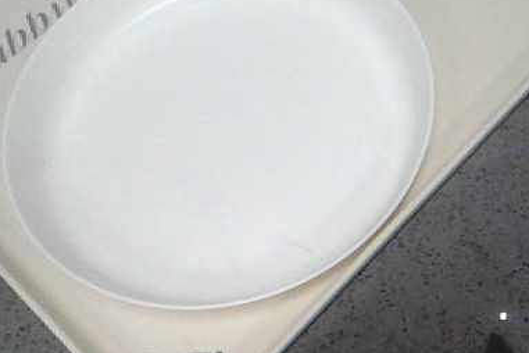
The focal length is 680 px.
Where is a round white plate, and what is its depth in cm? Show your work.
Pixel: (220, 122)
Opposite edges: (6, 127), (429, 127)
Size in the image = 429 - 6 = 423 px
True size ≈ 18.1 cm
Depth = focal length · true size / size in the image = 680 · 18.1 / 423 = 29.1 cm
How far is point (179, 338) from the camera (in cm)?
27.0
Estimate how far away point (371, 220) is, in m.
0.272
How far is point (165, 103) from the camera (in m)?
0.314
